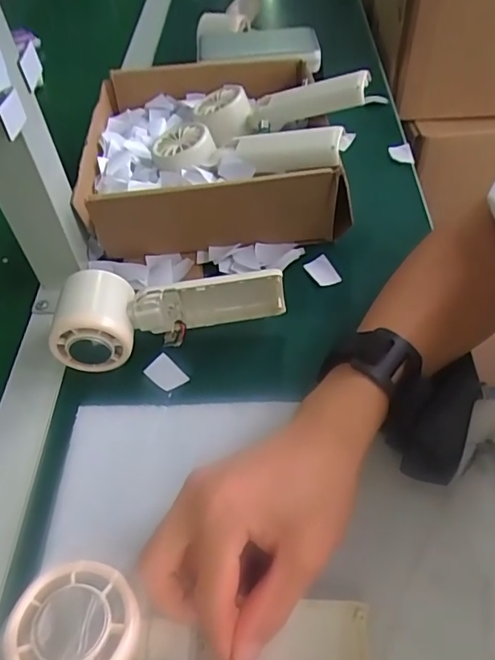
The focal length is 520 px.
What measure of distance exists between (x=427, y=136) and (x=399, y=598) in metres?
0.602

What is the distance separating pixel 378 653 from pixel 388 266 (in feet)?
0.975

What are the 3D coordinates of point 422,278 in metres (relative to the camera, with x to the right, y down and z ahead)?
(0.111, -0.033, 0.329)

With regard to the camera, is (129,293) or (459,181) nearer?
(129,293)

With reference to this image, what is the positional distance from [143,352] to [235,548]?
18.6cm

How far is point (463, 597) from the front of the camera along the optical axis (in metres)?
0.274

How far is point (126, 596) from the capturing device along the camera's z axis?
236 mm

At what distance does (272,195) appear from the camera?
16.06 inches

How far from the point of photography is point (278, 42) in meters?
0.588

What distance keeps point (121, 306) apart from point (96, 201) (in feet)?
0.289

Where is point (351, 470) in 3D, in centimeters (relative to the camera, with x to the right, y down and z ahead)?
(5.3, 7.1, 26.2)

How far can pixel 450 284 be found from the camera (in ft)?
1.067

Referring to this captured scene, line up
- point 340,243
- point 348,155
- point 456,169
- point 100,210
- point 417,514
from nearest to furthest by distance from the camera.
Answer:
point 417,514, point 100,210, point 340,243, point 348,155, point 456,169

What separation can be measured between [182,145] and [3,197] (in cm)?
15.0

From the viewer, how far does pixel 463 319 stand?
335 millimetres

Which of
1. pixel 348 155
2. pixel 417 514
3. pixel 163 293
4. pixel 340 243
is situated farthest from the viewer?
pixel 348 155

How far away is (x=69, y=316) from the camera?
0.346 meters

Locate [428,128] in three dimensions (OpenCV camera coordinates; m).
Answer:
(0.240, -0.268, 0.688)

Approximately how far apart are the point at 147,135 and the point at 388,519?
1.281ft

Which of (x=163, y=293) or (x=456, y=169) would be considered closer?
(x=163, y=293)

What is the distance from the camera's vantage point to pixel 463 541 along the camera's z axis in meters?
0.288

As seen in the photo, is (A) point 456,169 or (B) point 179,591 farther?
(A) point 456,169

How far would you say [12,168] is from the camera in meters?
0.350
